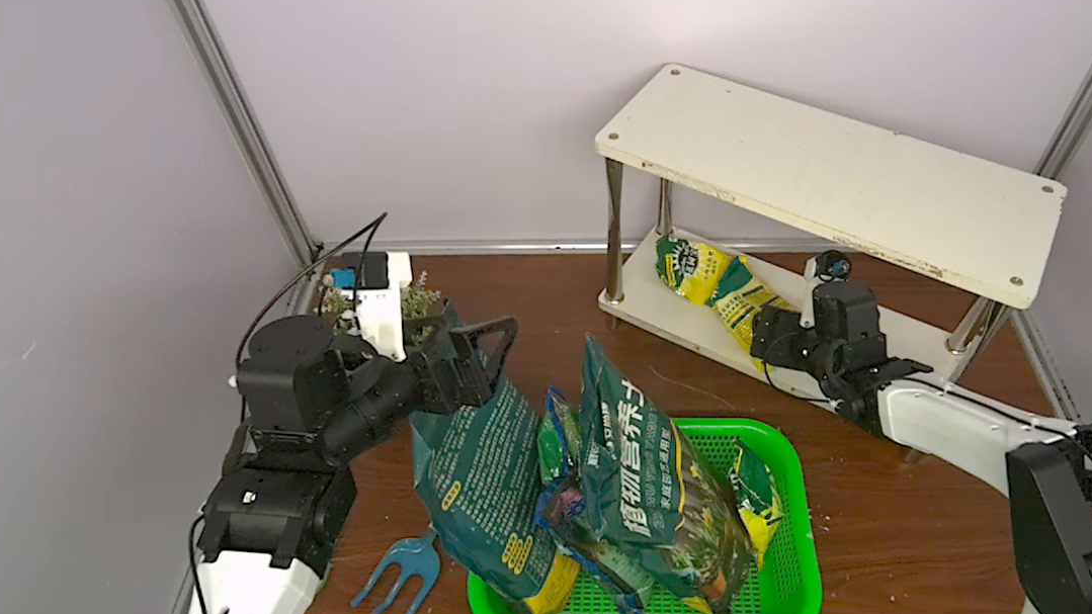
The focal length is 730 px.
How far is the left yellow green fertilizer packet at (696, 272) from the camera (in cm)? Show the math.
Physical span ≈ 12.9 cm
Edge pixels: (653, 259), (740, 285)
Span in pixels = √((740 − 653)² + (285 − 259)²) = 91 px
Distance = focal length × physical span ÷ span in pixels = 730 × 12.9 ÷ 91 = 103.5 cm
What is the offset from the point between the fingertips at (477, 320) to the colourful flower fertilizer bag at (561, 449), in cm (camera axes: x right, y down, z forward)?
7.3, 13.9, 8.8
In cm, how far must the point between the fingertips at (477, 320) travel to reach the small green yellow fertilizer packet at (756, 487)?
38.2
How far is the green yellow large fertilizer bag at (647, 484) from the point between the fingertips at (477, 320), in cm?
23.2
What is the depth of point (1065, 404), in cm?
109.5
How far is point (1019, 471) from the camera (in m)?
0.50
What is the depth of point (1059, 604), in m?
0.50
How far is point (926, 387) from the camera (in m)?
0.65
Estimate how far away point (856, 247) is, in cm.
76.6
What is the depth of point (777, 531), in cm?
85.6
